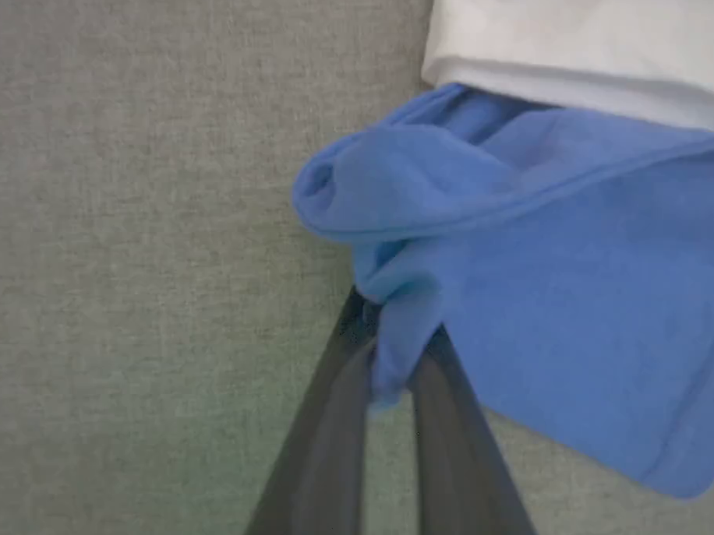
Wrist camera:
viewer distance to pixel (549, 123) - 96 mm
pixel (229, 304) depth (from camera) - 108 mm
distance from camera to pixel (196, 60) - 113 mm
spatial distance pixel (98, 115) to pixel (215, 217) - 47 mm
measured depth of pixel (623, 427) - 108 mm
